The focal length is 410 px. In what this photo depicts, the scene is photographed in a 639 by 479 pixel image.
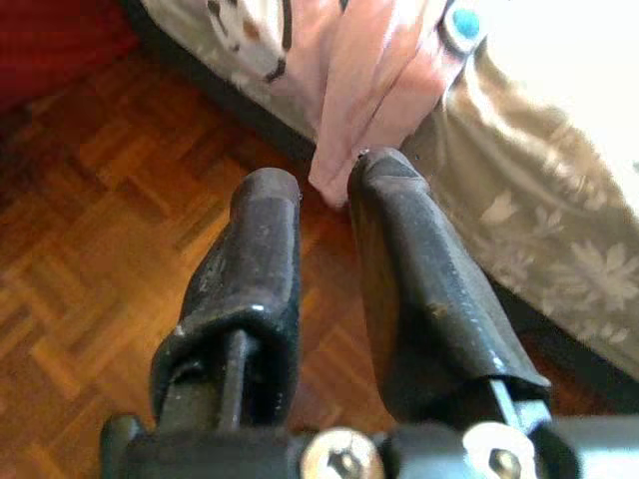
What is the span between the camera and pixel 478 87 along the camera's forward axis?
376mm

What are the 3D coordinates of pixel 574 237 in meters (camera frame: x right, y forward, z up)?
(0.265, 0.403, -0.002)

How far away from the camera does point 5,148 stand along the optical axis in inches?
34.11

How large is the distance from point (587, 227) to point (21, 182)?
1.02 meters

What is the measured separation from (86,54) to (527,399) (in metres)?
1.03

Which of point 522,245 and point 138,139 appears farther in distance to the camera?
point 138,139

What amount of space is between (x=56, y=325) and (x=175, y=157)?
0.40 meters

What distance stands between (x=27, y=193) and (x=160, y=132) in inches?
12.12

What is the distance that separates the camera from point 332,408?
0.70 metres

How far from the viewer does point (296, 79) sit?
47.9 cm

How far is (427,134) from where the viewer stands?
0.42m

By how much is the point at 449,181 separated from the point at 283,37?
245mm

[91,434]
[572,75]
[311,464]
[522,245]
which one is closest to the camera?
[311,464]

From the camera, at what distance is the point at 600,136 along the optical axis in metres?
0.35

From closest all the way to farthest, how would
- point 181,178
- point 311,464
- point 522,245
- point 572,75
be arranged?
point 311,464 < point 572,75 < point 522,245 < point 181,178

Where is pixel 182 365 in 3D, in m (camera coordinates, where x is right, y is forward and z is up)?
(-0.024, 0.070, -0.023)

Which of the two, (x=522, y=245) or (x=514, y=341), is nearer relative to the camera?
(x=514, y=341)

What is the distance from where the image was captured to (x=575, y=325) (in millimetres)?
515

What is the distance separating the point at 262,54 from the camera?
45.8cm

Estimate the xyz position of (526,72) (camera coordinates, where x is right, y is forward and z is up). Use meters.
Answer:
(0.196, 0.366, 0.151)

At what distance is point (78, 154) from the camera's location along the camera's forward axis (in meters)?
0.86

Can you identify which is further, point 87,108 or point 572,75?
point 87,108

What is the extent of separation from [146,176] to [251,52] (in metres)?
0.48
